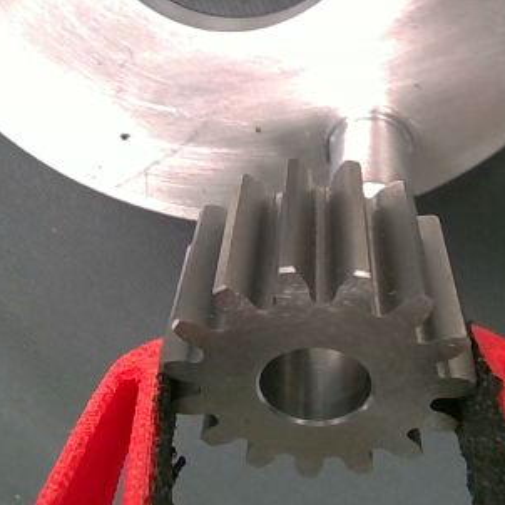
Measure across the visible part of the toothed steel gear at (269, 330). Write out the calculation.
Actual size ~ 3.9 cm
Endpoints: (165, 357), (454, 284)
Size in the image = sqrt((454 - 165)**2 + (357 - 284)**2) = 298 px
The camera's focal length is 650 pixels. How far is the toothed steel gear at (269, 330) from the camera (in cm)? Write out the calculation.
Distance = focal length * actual size / size in the image = 650 * 3.9 / 298 = 8.5 cm
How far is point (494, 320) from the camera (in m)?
0.156
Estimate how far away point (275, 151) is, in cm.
13.2
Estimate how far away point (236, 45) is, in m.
0.121
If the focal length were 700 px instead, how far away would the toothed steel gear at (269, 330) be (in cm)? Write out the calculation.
Distance = focal length * actual size / size in the image = 700 * 3.9 / 298 = 9.2 cm
